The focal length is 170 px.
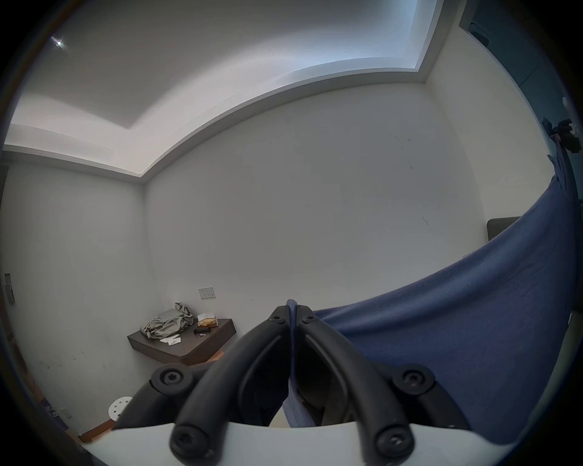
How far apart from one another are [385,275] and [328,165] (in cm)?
84.5

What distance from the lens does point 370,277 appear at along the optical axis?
1.058m

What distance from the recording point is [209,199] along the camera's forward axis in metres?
1.318

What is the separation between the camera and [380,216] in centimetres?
104.3

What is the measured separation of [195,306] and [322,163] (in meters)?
1.650

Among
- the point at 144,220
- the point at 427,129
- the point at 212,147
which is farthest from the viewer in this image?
the point at 144,220

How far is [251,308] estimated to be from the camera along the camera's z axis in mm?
1250

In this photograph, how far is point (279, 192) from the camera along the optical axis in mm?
1188

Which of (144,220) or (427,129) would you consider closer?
(427,129)

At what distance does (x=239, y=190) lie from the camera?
4.122ft

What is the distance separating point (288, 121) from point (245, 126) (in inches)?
14.83

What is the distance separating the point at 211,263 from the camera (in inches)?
52.08

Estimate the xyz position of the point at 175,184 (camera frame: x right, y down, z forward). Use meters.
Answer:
(-1.161, -0.490, 1.421)

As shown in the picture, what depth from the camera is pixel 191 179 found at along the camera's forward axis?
1368mm

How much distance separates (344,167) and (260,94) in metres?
0.889

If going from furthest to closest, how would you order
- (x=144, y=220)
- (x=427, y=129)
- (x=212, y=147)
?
(x=144, y=220) → (x=212, y=147) → (x=427, y=129)

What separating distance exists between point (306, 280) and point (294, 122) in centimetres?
118.8

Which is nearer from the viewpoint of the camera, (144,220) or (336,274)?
(336,274)

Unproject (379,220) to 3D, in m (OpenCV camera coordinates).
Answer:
(0.577, -0.087, 1.044)

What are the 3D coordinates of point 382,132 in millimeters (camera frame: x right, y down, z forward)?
(664, -751, 1019)

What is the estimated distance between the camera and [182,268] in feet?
4.600

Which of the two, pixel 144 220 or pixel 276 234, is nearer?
pixel 276 234

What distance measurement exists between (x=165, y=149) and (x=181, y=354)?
72.43 inches
